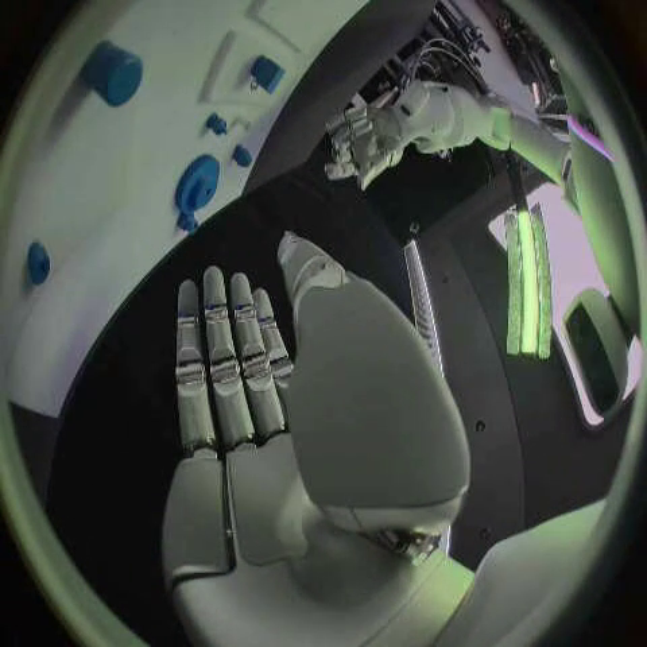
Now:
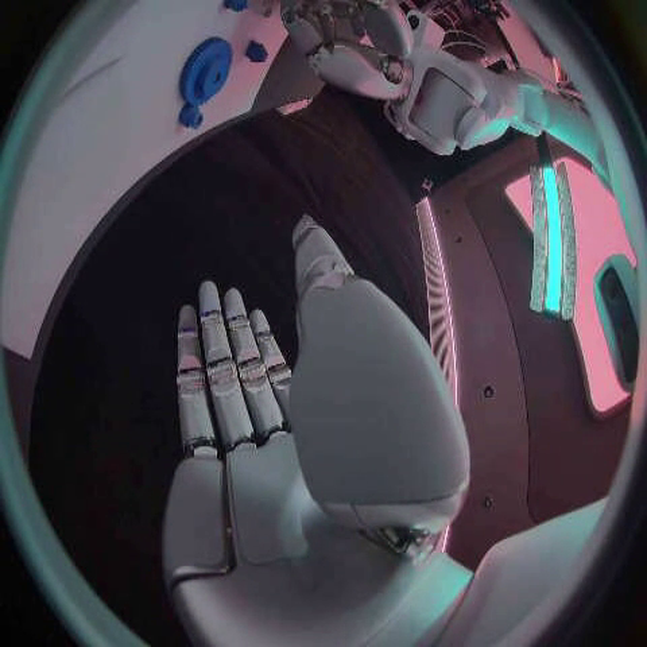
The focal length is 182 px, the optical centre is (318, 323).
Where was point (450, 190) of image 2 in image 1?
[436, 231]
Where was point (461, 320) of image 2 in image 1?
[450, 358]
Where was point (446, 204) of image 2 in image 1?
[433, 245]
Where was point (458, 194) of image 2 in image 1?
[444, 235]
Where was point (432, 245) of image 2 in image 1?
[420, 287]
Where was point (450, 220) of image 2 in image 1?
[437, 261]
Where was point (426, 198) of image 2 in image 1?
[413, 241]
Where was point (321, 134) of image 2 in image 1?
[312, 187]
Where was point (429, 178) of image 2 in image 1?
[415, 221]
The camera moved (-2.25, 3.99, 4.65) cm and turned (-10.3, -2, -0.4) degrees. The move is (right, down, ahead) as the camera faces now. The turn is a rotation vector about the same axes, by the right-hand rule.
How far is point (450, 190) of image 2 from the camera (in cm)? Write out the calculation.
Match in image 1: (436, 231)
Lens distortion: too large to triangulate
Estimated depth ≈ 192.3 cm
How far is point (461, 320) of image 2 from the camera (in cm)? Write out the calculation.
Match in image 1: (450, 358)
Lens distortion: too large to triangulate
Estimated depth ≈ 134.1 cm
